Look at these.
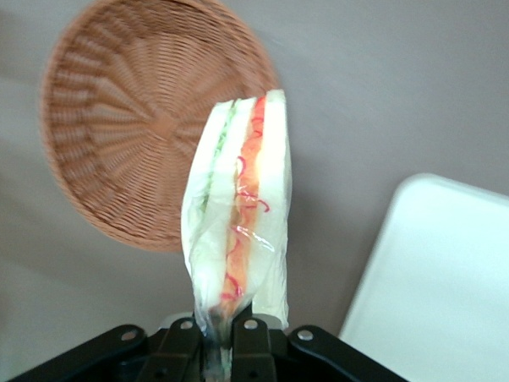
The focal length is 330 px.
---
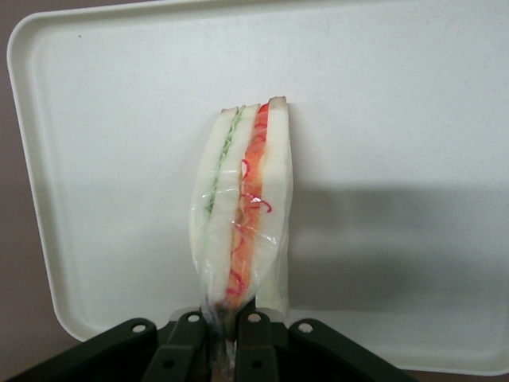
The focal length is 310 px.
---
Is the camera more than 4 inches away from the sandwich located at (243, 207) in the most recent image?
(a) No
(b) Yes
(b)
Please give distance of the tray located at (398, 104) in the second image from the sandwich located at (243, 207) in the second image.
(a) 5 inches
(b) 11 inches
(a)
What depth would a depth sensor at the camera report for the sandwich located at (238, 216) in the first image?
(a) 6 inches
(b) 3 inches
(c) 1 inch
(a)
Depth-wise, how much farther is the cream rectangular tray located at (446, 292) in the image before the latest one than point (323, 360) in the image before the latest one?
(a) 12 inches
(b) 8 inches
(a)
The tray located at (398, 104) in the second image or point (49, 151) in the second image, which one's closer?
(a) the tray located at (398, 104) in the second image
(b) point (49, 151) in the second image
(a)
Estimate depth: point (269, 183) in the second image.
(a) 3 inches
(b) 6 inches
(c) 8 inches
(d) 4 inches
(b)
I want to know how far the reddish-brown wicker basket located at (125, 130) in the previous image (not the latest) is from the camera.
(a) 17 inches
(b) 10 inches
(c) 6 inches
(a)
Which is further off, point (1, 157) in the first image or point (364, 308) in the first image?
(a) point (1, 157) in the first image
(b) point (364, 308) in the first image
(a)
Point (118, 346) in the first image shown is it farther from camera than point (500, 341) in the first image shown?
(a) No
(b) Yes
(a)
